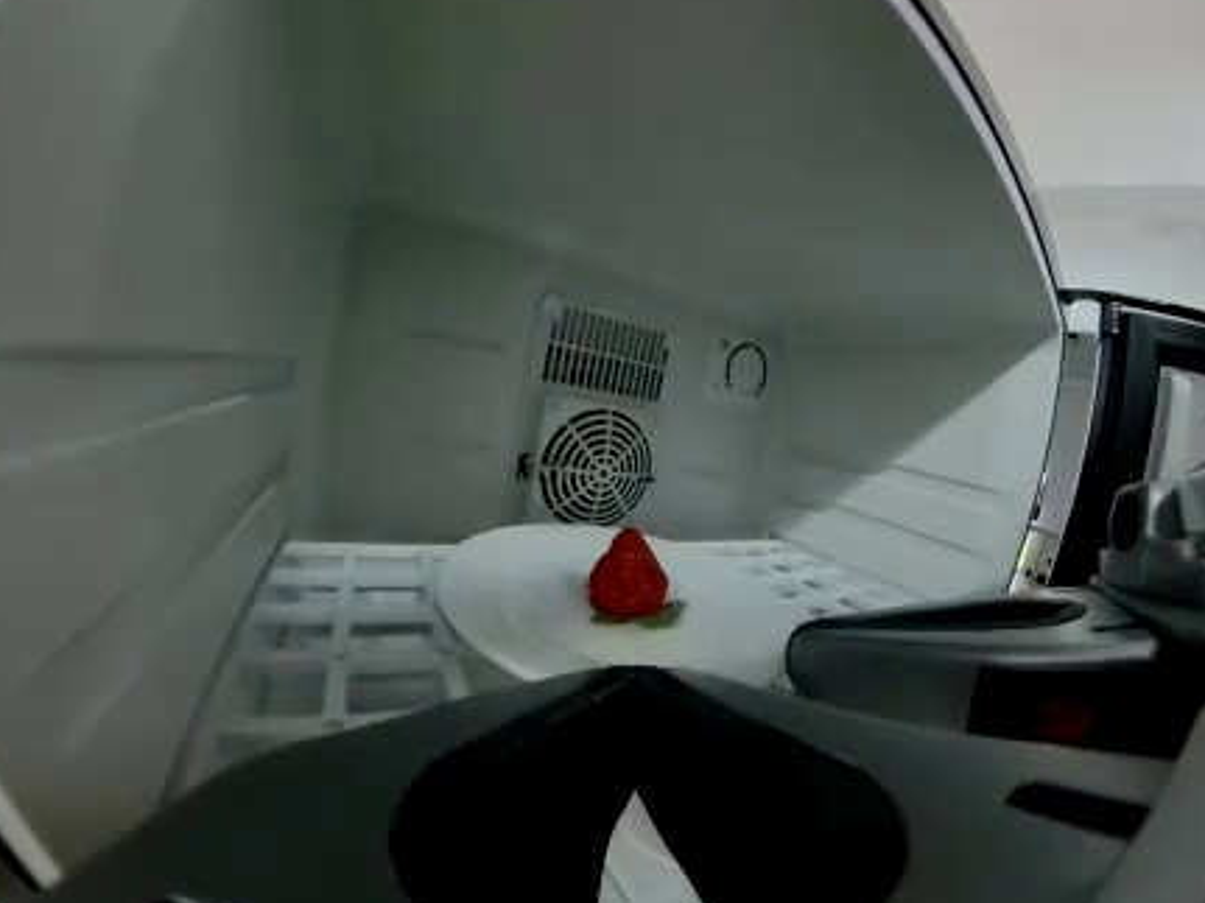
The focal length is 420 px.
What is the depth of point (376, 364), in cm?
19.4
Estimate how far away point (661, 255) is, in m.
0.225
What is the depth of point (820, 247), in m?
0.178
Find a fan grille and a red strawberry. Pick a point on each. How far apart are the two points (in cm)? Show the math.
Fan grille: pixel (594, 473), depth ≈ 26.1 cm
Red strawberry: pixel (630, 585), depth ≈ 16.5 cm
Offset across the image ≈ 5.0 cm
Depth offset = 26.1 - 16.5 = 9.6 cm
Total distance = √(offset across the image² + depth offset²) = √(5.0² + 9.6²) = 10.8 cm
